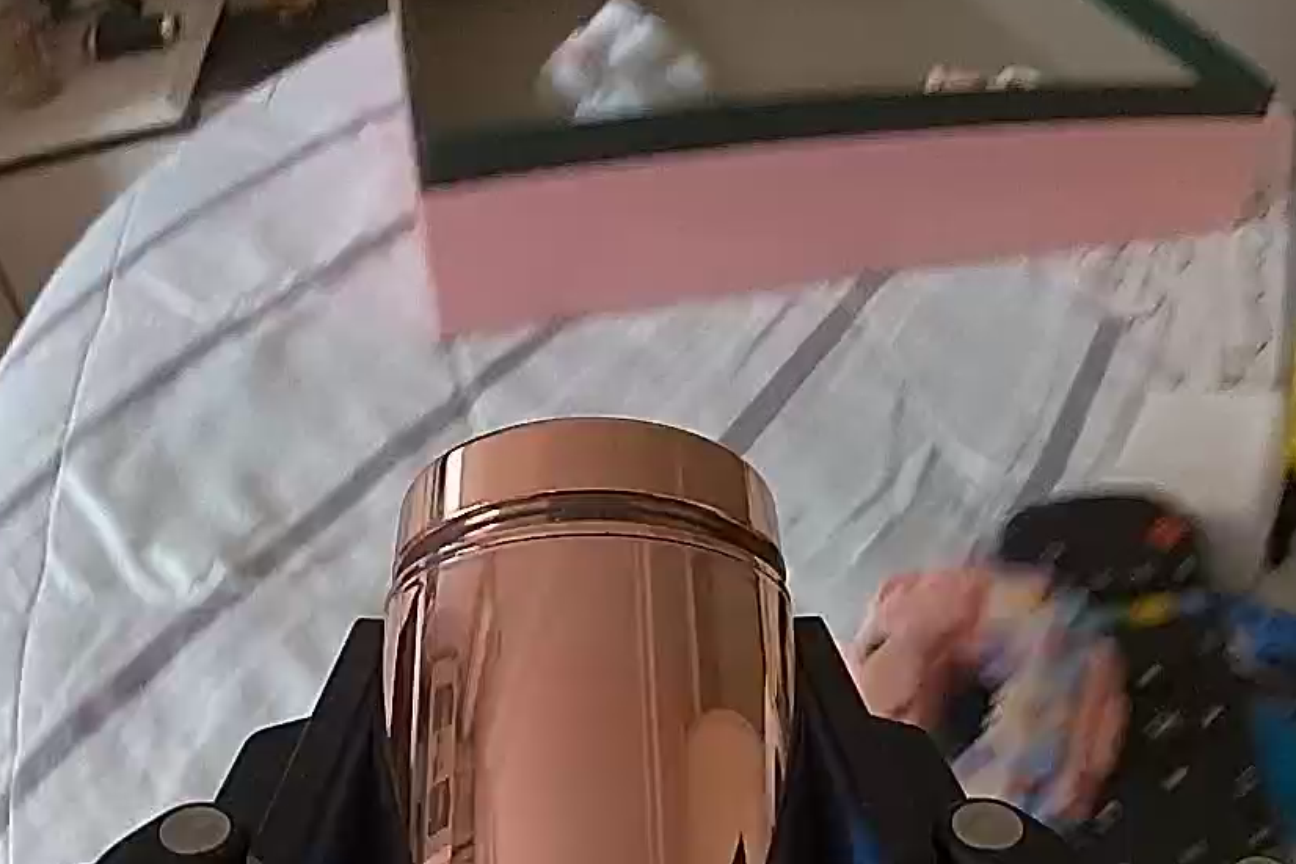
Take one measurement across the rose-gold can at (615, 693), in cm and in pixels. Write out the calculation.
True size: about 4.0 cm
Edge pixels: (386, 693), (791, 693)
Size in the image = 791 - 386 = 405 px
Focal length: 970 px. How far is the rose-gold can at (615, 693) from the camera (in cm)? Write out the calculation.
Distance = focal length * true size / size in the image = 970 * 4.0 / 405 = 9.6 cm
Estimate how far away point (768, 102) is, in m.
0.227
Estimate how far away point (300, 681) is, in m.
0.178
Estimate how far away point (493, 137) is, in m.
0.220
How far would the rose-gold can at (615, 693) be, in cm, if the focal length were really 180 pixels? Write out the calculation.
Distance = focal length * true size / size in the image = 180 * 4.0 / 405 = 1.8 cm
